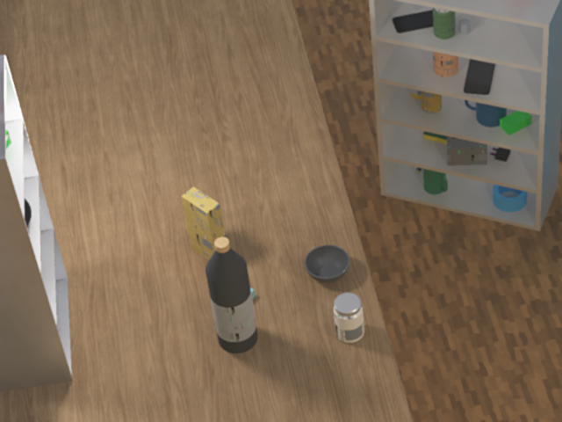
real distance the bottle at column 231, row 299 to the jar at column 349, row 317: 0.26 m
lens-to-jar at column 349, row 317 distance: 3.32 m
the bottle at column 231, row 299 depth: 3.26 m
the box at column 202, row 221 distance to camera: 3.49 m
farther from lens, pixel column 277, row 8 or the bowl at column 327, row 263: pixel column 277, row 8
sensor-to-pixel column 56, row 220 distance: 3.72 m
